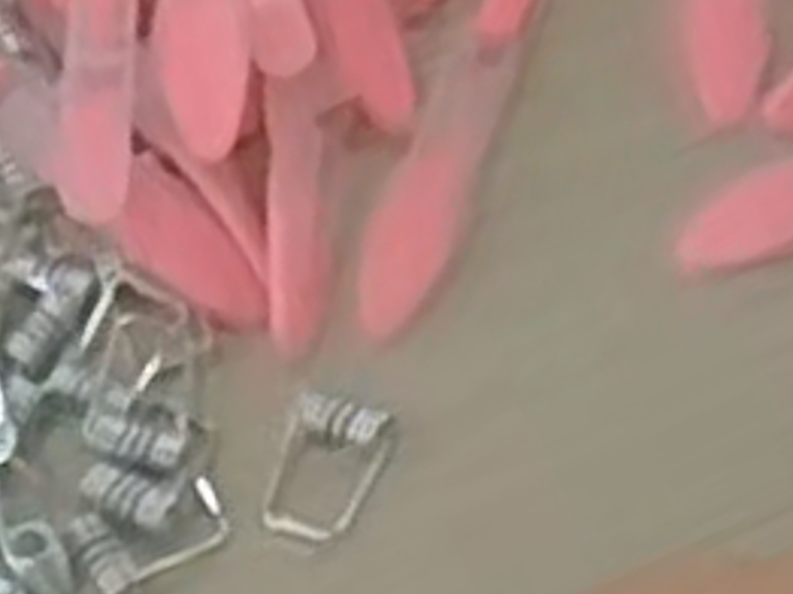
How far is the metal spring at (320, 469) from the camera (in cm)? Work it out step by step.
Edge pixels: (348, 397), (301, 545)
Actual size ≈ 2.3 cm
Size in pixels = √((348 − 301)² + (545 − 397)²) = 155 px
Focal length ≈ 2160 px
Depth = focal length × actual size / size in pixels = 2160 × 2.3 / 155 = 32.1 cm
